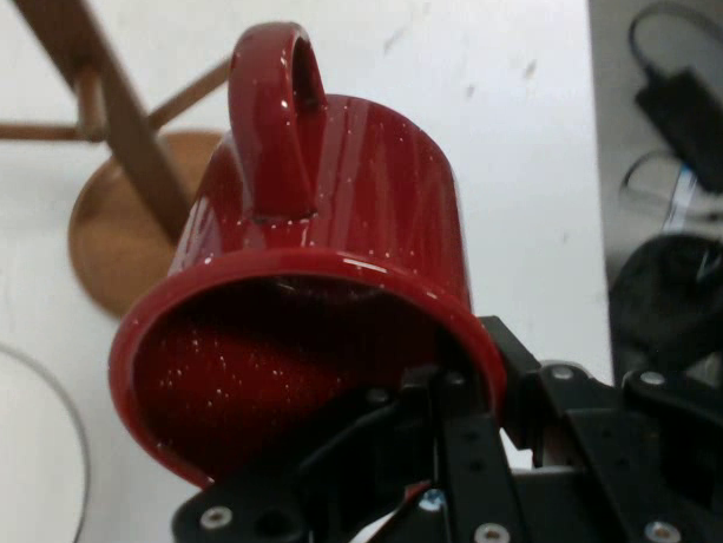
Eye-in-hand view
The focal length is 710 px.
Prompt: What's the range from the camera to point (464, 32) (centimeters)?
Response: 54.0 centimeters

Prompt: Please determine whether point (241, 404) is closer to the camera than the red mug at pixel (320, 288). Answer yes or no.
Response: Yes

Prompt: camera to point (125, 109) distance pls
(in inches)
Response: 12.2 inches

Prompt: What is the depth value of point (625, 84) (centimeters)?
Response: 135.7 centimeters

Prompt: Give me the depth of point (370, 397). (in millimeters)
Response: 146 millimeters

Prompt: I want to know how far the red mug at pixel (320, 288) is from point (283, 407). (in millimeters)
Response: 45 millimeters

